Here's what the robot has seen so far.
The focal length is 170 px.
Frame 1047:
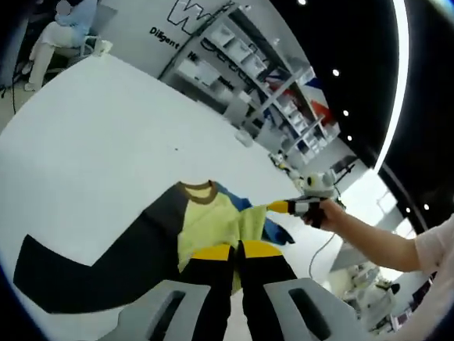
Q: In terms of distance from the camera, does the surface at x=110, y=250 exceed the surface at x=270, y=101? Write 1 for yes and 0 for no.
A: 0
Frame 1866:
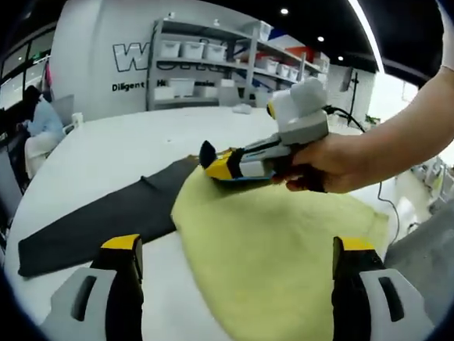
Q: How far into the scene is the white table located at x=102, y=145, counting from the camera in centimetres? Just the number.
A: 42.1
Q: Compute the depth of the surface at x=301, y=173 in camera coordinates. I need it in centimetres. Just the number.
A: 21.4
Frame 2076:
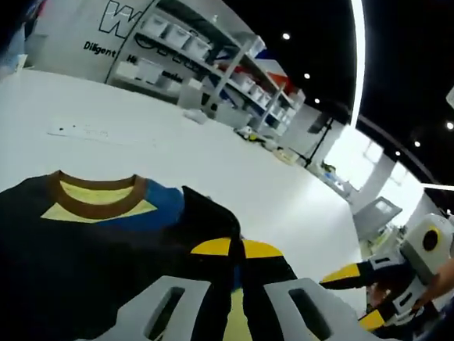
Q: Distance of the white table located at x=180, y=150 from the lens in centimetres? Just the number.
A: 40.3
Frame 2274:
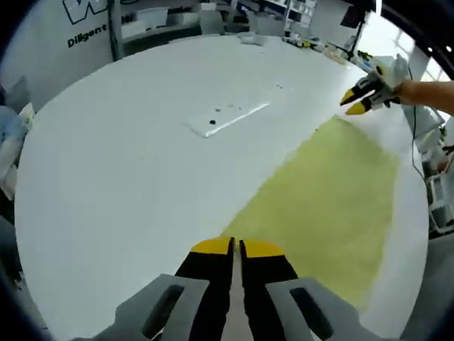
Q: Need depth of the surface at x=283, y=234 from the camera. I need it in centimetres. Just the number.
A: 16.5
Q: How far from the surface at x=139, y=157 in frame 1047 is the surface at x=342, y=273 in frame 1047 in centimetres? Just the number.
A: 499.5
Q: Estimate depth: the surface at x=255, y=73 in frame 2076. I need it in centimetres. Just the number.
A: 297.6
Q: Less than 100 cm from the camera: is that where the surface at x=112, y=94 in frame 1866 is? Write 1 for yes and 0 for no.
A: 0
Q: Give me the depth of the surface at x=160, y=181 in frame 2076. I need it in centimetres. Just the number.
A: 24.9
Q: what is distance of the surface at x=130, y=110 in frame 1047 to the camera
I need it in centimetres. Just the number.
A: 43.4
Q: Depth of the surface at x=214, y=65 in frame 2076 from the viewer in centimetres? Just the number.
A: 209.5
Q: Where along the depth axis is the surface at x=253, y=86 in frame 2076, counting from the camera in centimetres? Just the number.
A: 279.1
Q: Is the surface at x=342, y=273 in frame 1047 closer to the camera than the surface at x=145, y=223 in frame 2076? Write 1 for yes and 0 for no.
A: 0
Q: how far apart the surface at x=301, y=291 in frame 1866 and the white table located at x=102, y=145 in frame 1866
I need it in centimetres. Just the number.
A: 59.9
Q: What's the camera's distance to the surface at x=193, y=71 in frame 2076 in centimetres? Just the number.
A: 240.9
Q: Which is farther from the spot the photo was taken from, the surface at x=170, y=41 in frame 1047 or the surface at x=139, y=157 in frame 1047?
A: surface at x=170, y=41 in frame 1047
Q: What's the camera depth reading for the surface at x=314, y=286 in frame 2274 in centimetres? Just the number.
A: 5.0
